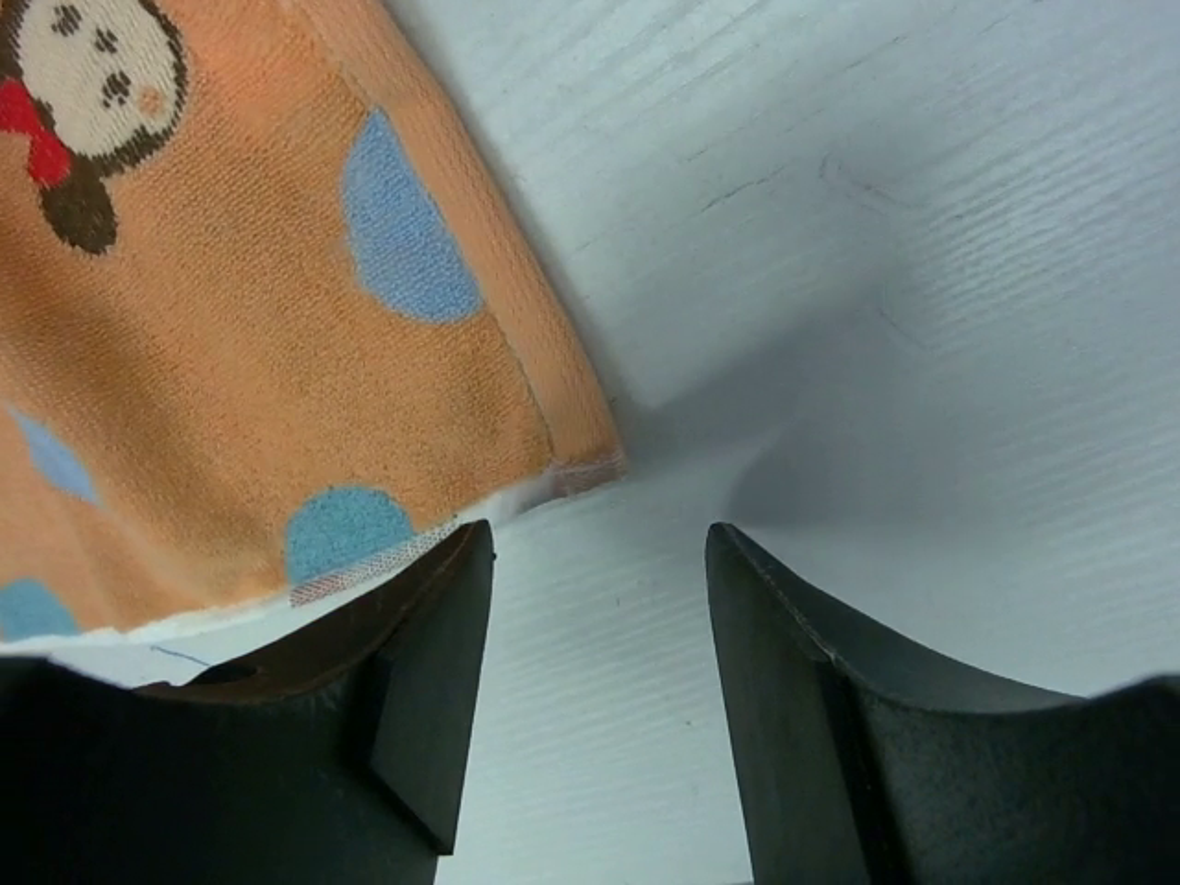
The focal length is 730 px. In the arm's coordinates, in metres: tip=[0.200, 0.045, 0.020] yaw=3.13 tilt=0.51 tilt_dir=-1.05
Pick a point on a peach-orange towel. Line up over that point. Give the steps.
Peach-orange towel: pixel (288, 345)
Where the gripper would land: (618, 503)
Gap right in the image: about -0.071 m
Gap up in the image: about 0.034 m
Image right, in the arm's axes = (cos(yaw), sin(yaw)) = (cos(3.13), sin(3.13)) = (-1.000, 0.012)
Image up, in the arm's axes = (-sin(yaw), cos(yaw)) = (-0.012, -1.000)
Move = gap right * image right + gap up * image up = -0.071 * (-1.000, 0.012) + 0.034 * (-0.012, -1.000) = (0.071, -0.035) m
Goal = tip + move = (0.200, 0.045) + (0.071, -0.035) = (0.271, 0.010) m
Distance to move = sqrt(0.071^2 + (-0.035)^2) = 0.079 m
Lined up before moving (within 0.02 m)? 0.079 >= 0.02, so no
